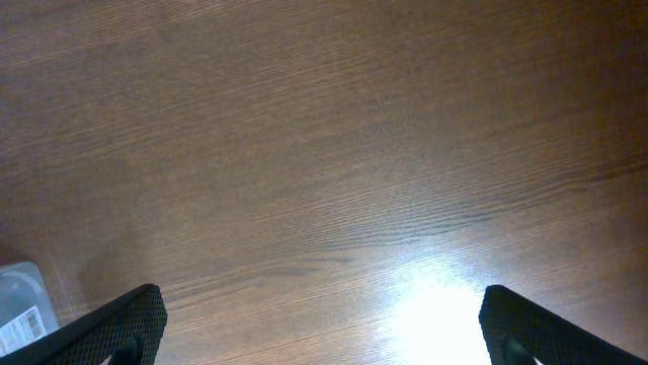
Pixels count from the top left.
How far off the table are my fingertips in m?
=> 0.250
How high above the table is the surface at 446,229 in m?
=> 0.000
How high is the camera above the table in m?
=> 0.341
